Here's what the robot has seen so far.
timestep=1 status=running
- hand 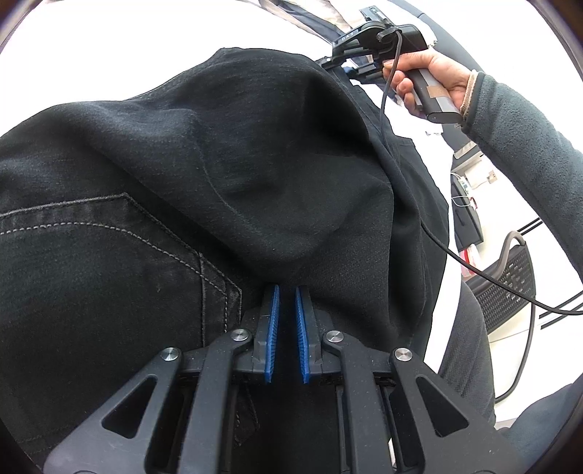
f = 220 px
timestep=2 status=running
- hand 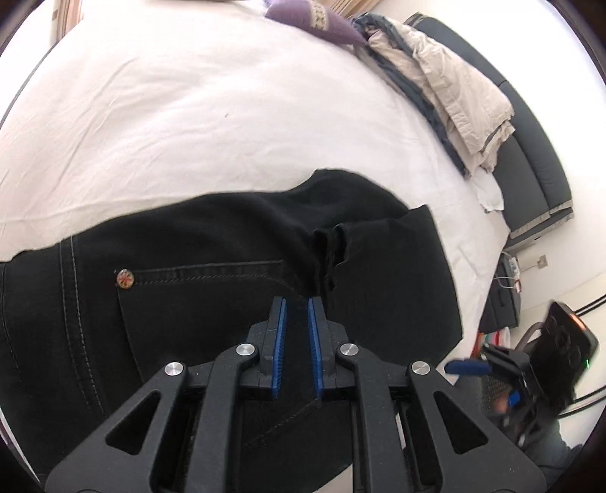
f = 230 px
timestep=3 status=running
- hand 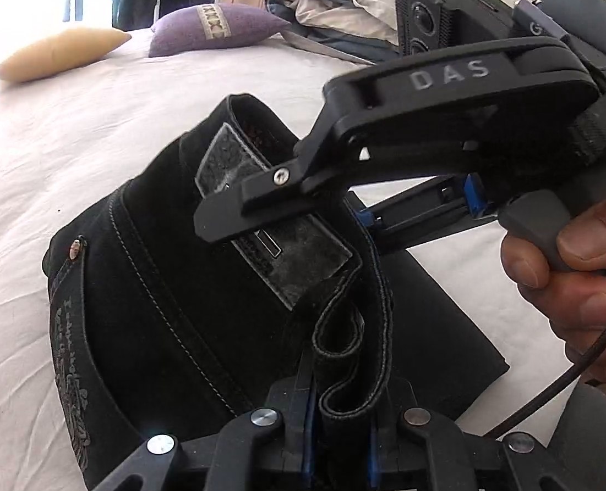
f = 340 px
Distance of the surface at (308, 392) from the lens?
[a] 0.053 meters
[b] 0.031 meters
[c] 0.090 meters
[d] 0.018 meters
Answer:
c
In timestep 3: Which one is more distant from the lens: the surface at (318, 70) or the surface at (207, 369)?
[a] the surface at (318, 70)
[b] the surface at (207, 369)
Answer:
a
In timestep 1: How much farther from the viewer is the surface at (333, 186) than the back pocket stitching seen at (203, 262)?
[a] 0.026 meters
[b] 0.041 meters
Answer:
b
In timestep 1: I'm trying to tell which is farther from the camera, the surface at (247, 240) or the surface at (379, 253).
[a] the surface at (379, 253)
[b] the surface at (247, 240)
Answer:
a
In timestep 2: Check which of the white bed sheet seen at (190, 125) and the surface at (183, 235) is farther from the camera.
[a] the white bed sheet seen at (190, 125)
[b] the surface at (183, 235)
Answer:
a
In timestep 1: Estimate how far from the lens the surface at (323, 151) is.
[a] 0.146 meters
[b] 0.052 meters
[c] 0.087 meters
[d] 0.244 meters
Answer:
a
